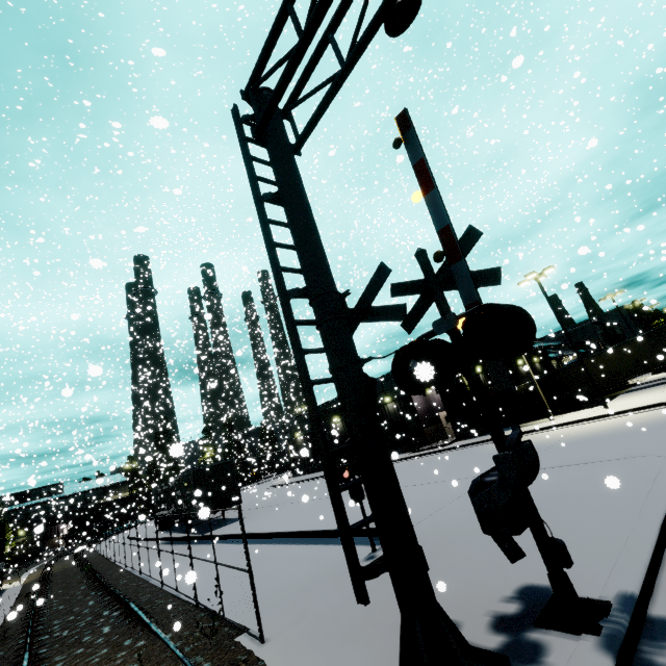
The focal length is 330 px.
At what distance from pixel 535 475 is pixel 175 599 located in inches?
403

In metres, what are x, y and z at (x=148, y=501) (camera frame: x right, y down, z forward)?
(-32.02, 29.13, 57.72)

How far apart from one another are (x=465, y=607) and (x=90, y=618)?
437 inches

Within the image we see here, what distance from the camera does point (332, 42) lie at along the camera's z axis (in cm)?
528

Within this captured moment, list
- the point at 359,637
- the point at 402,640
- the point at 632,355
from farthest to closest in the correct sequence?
1. the point at 632,355
2. the point at 359,637
3. the point at 402,640

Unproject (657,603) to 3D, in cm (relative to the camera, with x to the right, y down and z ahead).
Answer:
(390, 325, 401)

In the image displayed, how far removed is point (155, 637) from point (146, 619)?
1.06 metres

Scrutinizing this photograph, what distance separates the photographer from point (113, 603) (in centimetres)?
1047

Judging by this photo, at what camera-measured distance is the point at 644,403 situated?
18.7 meters

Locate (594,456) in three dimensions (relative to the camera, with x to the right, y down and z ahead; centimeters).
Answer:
(929, 438, 1182)

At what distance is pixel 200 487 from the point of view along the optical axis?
66.6 ft

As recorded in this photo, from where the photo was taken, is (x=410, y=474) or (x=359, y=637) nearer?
(x=359, y=637)

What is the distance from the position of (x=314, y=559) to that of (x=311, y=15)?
12517 millimetres

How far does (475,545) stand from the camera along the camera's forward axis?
6691 millimetres

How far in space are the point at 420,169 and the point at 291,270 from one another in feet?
8.74

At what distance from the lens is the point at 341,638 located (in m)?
4.88

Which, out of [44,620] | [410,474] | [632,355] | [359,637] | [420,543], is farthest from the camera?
[632,355]

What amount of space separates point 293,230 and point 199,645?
730 cm

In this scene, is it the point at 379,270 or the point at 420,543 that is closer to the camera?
the point at 379,270

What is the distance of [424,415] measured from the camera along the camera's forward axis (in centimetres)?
3241

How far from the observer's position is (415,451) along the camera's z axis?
1175 inches

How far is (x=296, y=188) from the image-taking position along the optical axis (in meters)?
5.34

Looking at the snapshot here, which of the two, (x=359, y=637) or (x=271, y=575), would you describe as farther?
(x=271, y=575)
